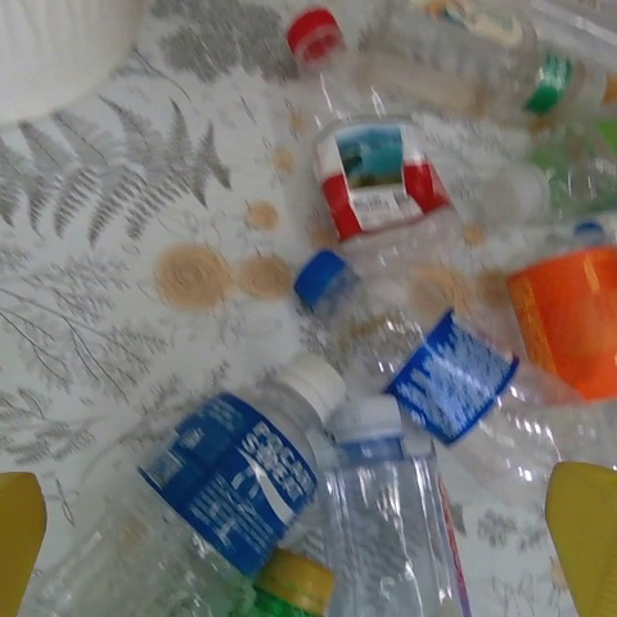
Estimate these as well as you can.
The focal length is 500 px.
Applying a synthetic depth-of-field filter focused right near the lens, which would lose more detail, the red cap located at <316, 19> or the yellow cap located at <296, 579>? The red cap.
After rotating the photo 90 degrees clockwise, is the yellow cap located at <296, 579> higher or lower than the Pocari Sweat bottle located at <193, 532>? Lower.
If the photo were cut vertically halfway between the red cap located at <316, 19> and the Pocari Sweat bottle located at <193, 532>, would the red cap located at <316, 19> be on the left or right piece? Right.
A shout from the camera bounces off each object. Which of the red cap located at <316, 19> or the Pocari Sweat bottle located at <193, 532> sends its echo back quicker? The Pocari Sweat bottle.
